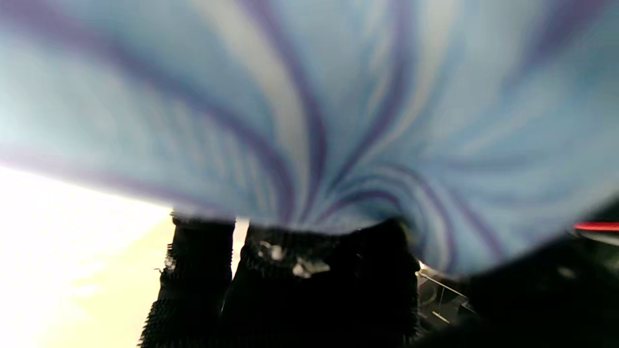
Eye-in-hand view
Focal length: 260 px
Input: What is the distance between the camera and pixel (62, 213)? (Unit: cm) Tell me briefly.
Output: About 48.6 centimetres from the camera.
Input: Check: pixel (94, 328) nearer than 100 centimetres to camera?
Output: yes
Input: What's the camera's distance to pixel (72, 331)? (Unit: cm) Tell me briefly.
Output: Pixel (72, 331) sits about 56.2 centimetres away.
